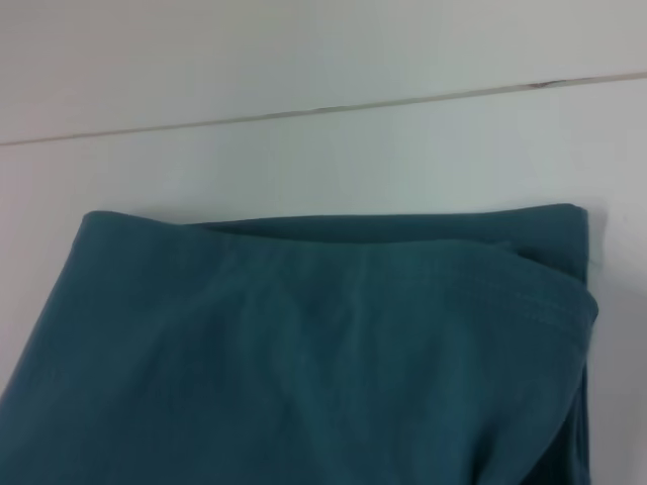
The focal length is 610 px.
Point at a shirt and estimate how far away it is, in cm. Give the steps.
Pixel: (304, 365)
Edge pixels: (27, 344), (588, 344)
Span in pixels = 588 − 27 = 561 px
Physical span ≈ 23.4 cm
Distance = focal length × physical span ÷ span in pixels = 610 × 23.4 ÷ 561 = 25.4 cm
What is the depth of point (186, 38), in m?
0.406
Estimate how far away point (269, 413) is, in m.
0.228
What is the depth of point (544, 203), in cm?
25.8
